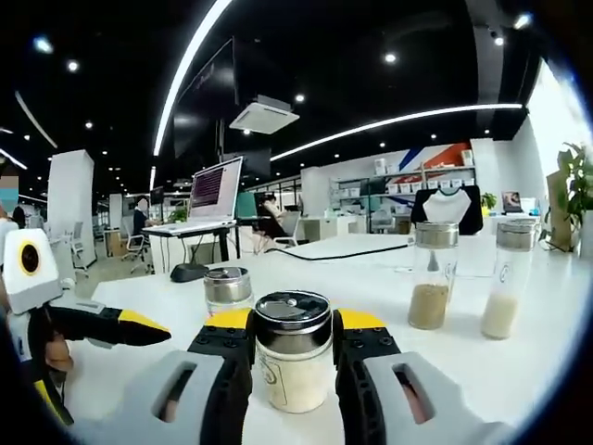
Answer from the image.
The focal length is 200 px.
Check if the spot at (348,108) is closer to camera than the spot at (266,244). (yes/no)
no

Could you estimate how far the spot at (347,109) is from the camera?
3.35 m

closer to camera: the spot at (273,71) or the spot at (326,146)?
the spot at (273,71)

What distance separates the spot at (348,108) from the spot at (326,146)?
1.93 m

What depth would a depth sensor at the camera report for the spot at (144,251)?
2.95 m

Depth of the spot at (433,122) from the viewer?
3.32 m

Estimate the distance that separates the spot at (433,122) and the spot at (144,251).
6.86 m

